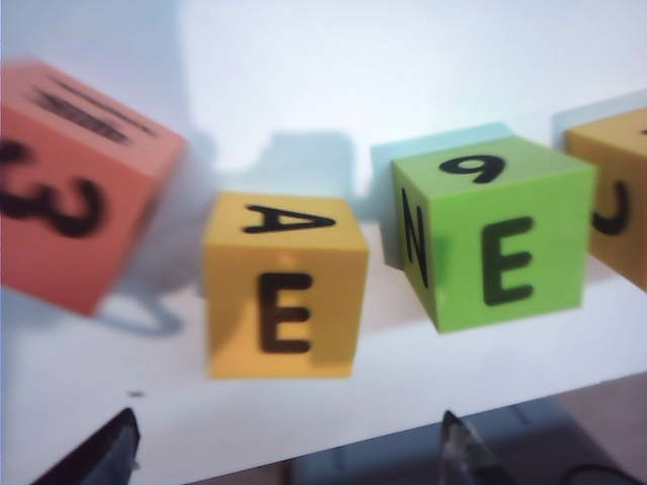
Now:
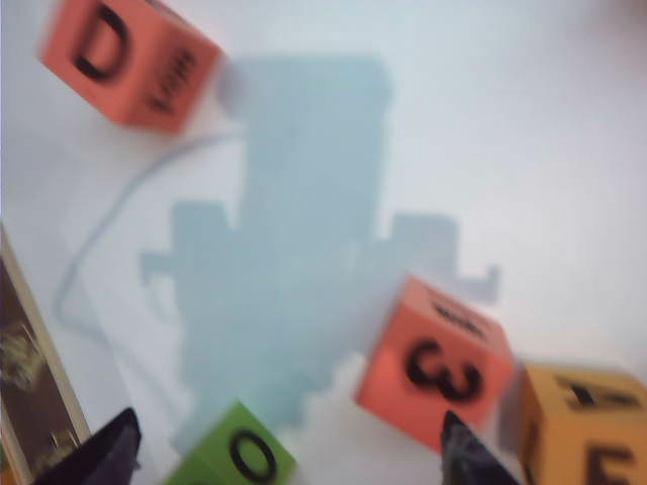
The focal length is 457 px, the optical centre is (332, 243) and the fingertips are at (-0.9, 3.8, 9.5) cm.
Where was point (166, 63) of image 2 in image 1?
out of view
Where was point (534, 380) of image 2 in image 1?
[216, 209]
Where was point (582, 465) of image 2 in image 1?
[254, 296]
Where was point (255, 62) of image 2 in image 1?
out of view
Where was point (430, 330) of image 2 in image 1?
[19, 131]
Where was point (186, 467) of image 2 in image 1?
out of view
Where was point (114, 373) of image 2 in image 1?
out of view
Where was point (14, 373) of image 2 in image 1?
out of view
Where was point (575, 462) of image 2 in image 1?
[246, 294]
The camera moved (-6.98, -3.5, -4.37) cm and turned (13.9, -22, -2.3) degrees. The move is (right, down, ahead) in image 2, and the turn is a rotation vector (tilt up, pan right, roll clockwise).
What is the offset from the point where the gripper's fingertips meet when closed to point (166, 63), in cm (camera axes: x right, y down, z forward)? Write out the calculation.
Same point in image 1: out of view, so can't triangulate
Estimated depth ≈ 20.5 cm
Right of the camera = (x − centre x) × depth ÷ focal length = (166 − 332) × 20.5 ÷ 457 = -7.4 cm
Down from the camera = (y − centre y) × depth ÷ focal length = (63 − 243) × 20.5 ÷ 457 = -8.1 cm
Offset = (right, down, depth) − fingertips = (-7.4, -8.1, 20.5) − (-0.9, 3.8, 9.5) = (-6.5, -11.9, 11.0) cm
Between the fingers? no
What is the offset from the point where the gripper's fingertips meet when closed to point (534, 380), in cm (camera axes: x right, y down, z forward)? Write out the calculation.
Same point in image 1: (216, 209)
Lens distortion: small
Without the rotation = (216, 209) rotated by (-13.9, 22, 2.3) degrees = (394, 321)
Disparity in x = 394 − 534 = -140 px
Pixels from centre = 394 − 332 = 62 px
Depth = (focal length × move right − pixels from centre × move ahead) ÷ disparity = (457 × (-6.98) − 62 × (-4.37)) ÷ (-140) = (-3189.86 − (-270.94)) ÷ (-140) = -2918.92 ÷ (-140) = 20.8 cm
Right of the camera = (x − centre x) × depth ÷ focal length = (534 − 332) × 20.8 ÷ 457 = 9.2 cm
Down from the camera = (y − centre y) × depth ÷ focal length = (380 − 243) × 20.8 ÷ 457 = 6.2 cm
Offset = (right, down, depth) − fingertips = (9.2, 6.2, 20.8) − (-0.9, 3.8, 9.5) = (10.1, 2.4, 11.3) cm
Between the fingers? no
